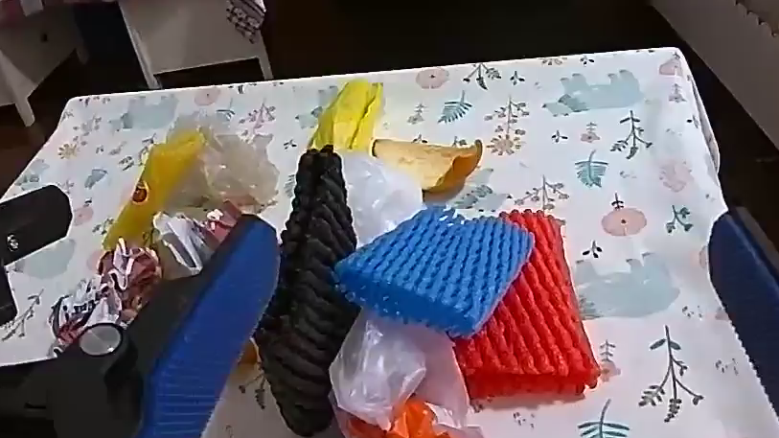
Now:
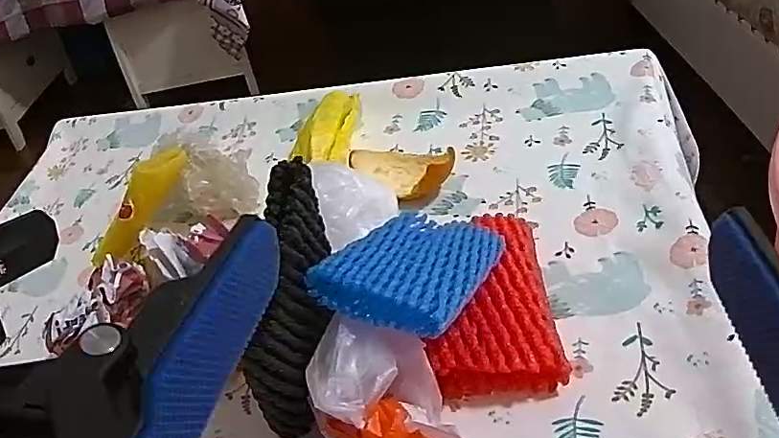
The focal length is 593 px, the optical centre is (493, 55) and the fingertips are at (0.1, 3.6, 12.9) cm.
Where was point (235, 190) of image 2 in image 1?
[253, 176]
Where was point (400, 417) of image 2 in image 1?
[427, 419]
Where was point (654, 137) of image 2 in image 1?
[683, 138]
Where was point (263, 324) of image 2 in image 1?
[286, 321]
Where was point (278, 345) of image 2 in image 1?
[302, 341]
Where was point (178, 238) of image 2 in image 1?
[194, 223]
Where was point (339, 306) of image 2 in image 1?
[367, 302]
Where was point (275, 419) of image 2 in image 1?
[292, 416]
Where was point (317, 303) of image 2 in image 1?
[344, 298]
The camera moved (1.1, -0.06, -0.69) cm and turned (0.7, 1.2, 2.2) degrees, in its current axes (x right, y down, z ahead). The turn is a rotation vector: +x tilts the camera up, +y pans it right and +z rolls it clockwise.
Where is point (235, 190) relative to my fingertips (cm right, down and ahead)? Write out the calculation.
In image 1: (253, 176)
Lens distortion: too large to triangulate
Depth ~ 32.8 cm
Right of the camera ~ -15.6 cm
Down from the camera ~ 8.2 cm
Offset = (right, down, depth) - fingertips = (-15.6, 8.2, 32.8) - (0.1, 3.6, 12.9) = (-15.7, 4.6, 19.9) cm
Would closing now pinch that exact spot? no
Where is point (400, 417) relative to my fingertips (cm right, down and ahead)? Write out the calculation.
In image 1: (427, 419)
Lens distortion: too large to triangulate
Depth ~ 16.7 cm
Right of the camera ~ -3.1 cm
Down from the camera ~ 11.9 cm
Offset = (right, down, depth) - fingertips = (-3.1, 11.9, 16.7) - (0.1, 3.6, 12.9) = (-3.2, 8.3, 3.8) cm
Would closing now pinch that exact spot? no
